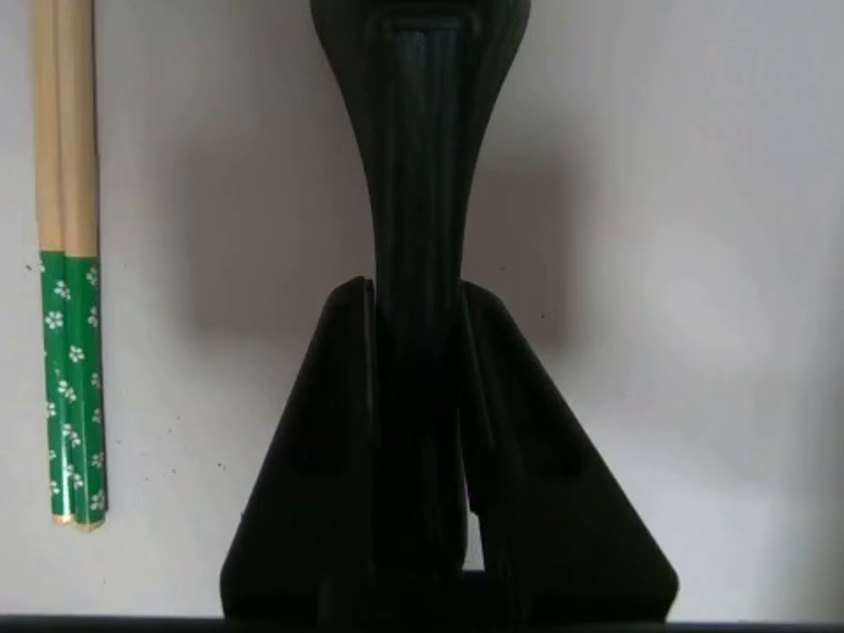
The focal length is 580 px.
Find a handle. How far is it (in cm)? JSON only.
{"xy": [415, 143], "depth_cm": 9.2}
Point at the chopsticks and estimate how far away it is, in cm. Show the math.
Location: (69, 264)
Edge pixels: (43, 265), (99, 263)
Apparent span = √((99 − 43)² + (265 − 263)²) = 56 px
True span ≈ 1.3 cm
Distance from the camera = focal length × true span / apparent span = 580 × 1.3 / 56 = 13.5 cm
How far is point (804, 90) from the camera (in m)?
0.14
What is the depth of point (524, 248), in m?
0.15
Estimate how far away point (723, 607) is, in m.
0.17
